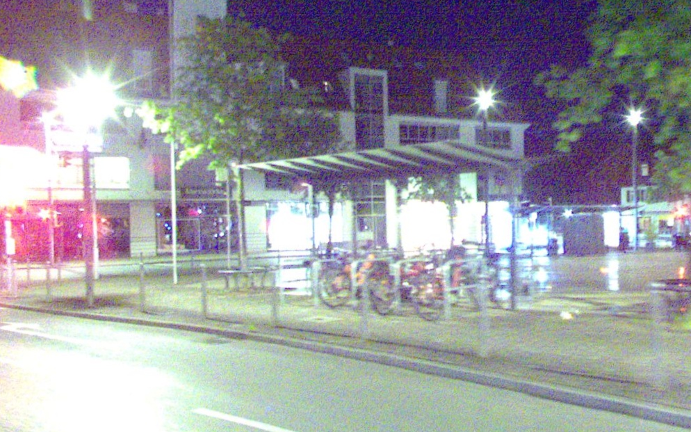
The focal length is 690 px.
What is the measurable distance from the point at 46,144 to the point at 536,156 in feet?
126

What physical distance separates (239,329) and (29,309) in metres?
7.15

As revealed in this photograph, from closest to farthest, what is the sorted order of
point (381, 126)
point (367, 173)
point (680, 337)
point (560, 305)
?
point (680, 337)
point (560, 305)
point (367, 173)
point (381, 126)

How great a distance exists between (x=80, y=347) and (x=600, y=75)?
8236 millimetres

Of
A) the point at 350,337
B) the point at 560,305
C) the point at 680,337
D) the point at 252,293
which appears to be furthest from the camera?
the point at 252,293

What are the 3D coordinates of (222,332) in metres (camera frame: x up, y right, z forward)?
(-1.70, -1.84, 10.50)

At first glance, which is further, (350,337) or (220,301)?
(220,301)

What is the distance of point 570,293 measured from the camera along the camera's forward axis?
13.4 m

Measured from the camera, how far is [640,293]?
1295 cm

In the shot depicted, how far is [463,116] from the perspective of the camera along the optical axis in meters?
57.8

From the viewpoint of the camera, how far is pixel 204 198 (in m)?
46.0

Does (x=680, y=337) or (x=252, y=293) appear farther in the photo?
(x=252, y=293)

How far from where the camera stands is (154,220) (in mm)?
46045

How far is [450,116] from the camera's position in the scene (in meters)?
57.1

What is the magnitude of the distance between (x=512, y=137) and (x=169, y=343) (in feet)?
177

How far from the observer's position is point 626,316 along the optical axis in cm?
951

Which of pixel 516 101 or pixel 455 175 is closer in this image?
pixel 455 175

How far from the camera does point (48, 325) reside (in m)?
13.0

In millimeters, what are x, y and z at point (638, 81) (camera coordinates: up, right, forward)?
(1835, 4117, 9560)

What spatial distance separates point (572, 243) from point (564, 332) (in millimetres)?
29490

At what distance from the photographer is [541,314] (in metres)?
10.2

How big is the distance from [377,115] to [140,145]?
59.4 ft

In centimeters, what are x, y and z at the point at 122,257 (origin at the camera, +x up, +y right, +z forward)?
(-257, -1421, 4502)
